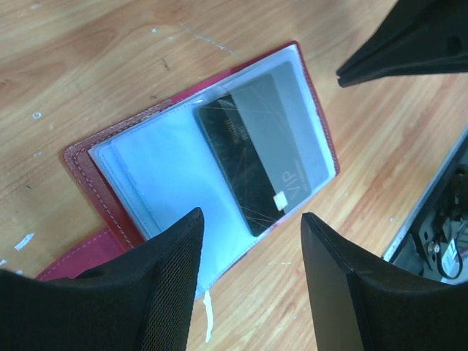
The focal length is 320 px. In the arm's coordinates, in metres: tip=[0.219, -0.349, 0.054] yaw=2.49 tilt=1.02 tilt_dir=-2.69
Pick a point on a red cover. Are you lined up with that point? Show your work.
Red cover: at (97, 189)
Going straight down, the gripper lands at: (216, 210)
Offset right in the picture ≈ -0.060 m
Offset up in the picture ≈ 0.012 m
Picture right, in the arm's axes = (cos(yaw), sin(yaw)) = (cos(2.49), sin(2.49)) = (-0.795, 0.606)
Picture up, in the arm's axes = (-sin(yaw), cos(yaw)) = (-0.606, -0.795)
Move = offset right * picture right + offset up * picture up = -0.060 * (-0.795, 0.606) + 0.012 * (-0.606, -0.795) = (0.040, -0.046) m
New position = tip + move = (0.219, -0.349) + (0.040, -0.046) = (0.259, -0.395) m
Distance to move = sqrt(0.040^2 + (-0.046)^2) = 0.061 m
Lined up (within 0.02 m)? 0.061 >= 0.02, so no
